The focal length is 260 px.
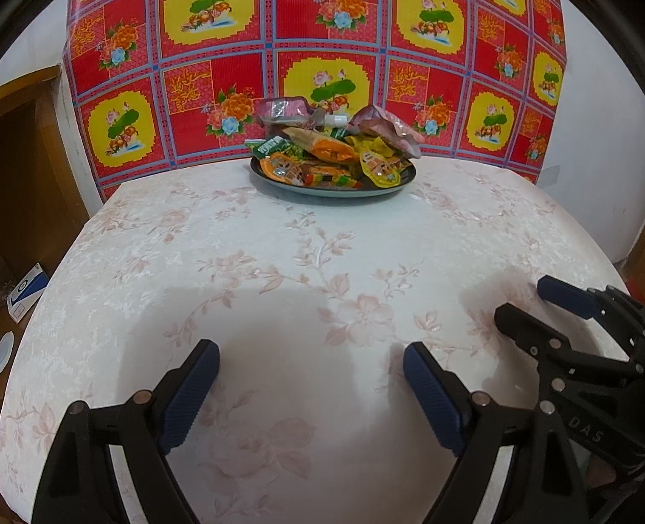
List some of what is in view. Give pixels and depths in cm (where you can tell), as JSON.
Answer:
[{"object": "dark round plate", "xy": [304, 190], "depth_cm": 20.2}, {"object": "wooden cabinet", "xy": [23, 174]}, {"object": "small box", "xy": [26, 295]}, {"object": "white wall", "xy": [601, 153]}, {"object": "table", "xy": [321, 259], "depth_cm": 16.8}]

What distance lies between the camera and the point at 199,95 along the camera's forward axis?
0.255m

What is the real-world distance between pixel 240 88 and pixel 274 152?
132 mm

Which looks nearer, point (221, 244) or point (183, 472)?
point (183, 472)

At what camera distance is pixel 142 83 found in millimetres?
215

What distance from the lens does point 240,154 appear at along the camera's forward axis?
325 millimetres

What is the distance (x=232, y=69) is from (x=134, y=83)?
0.136 m

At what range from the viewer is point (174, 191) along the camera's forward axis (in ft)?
0.800

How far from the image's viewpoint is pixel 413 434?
3.49 inches

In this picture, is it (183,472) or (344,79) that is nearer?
(183,472)

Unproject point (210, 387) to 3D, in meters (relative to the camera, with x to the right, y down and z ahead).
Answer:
(-0.051, 0.057, 0.101)

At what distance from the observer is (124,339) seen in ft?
0.368

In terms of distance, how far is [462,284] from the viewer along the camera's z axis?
15.6cm

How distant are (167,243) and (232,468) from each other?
16.5cm

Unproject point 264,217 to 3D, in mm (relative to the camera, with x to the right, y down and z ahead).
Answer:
(-47, -36, 203)

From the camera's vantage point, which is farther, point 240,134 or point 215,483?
point 240,134

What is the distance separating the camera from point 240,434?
87 millimetres

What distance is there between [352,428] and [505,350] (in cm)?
10.0
